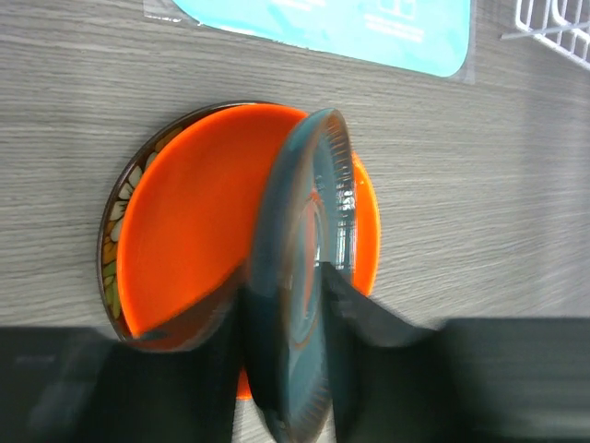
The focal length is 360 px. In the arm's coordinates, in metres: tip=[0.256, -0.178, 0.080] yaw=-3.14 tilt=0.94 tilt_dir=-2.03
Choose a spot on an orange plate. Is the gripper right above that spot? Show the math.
Orange plate: pixel (189, 230)
Spot straight below the gripper: (240, 252)
Gap right in the image ≈ -0.027 m
Gap up in the image ≈ 0.013 m
Image right, in the arm's axes = (cos(yaw), sin(yaw)) = (cos(-3.14), sin(-3.14)) = (-1.000, -0.002)
Image up, in the arm's axes = (-sin(yaw), cos(yaw)) = (0.002, -1.000)
Move = gap right * image right + gap up * image up = -0.027 * (-1.000, -0.002) + 0.013 * (0.002, -1.000) = (0.027, -0.013) m
Target = tip + move = (0.256, -0.178) + (0.027, -0.013) = (0.283, -0.191) m
Length of the move = sqrt(0.027^2 + (-0.013)^2) = 0.030 m
Lined up (within 0.02 m)? 0.030 >= 0.02, so no
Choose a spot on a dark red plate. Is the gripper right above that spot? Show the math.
Dark red plate: pixel (112, 218)
Spot straight below the gripper: (240, 252)
Gap right in the image ≈ -0.060 m
Gap up in the image ≈ 0.019 m
Image right, in the arm's axes = (cos(yaw), sin(yaw)) = (cos(-3.14), sin(-3.14)) = (-1.000, -0.002)
Image up, in the arm's axes = (-sin(yaw), cos(yaw)) = (0.002, -1.000)
Move = gap right * image right + gap up * image up = -0.060 * (-1.000, -0.002) + 0.019 * (0.002, -1.000) = (0.060, -0.019) m
Target = tip + move = (0.256, -0.178) + (0.060, -0.019) = (0.316, -0.197) m
Length of the move = sqrt(0.060^2 + (-0.019)^2) = 0.063 m
Lined up (within 0.02 m)? 0.063 >= 0.02, so no
